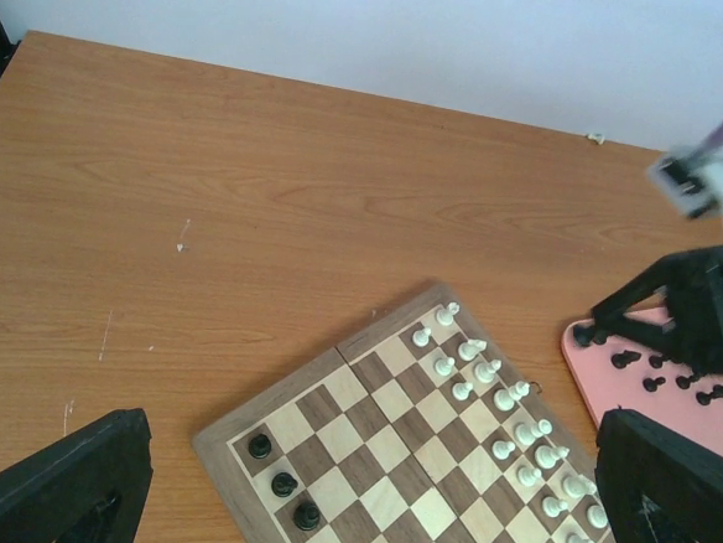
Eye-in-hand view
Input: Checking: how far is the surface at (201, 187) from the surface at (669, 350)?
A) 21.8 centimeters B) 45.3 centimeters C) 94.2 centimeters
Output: B) 45.3 centimeters
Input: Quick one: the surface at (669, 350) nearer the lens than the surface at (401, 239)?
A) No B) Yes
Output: B) Yes
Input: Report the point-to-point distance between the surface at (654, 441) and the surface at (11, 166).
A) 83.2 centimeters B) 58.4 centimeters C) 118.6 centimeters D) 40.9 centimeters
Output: B) 58.4 centimeters
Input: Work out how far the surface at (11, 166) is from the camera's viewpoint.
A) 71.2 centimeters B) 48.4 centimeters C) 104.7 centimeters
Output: B) 48.4 centimeters
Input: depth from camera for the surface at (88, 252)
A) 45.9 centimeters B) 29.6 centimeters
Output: A) 45.9 centimeters
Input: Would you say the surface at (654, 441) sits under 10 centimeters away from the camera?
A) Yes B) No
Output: A) Yes
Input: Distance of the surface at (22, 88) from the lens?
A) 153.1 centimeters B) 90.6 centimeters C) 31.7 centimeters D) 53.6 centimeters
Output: D) 53.6 centimeters
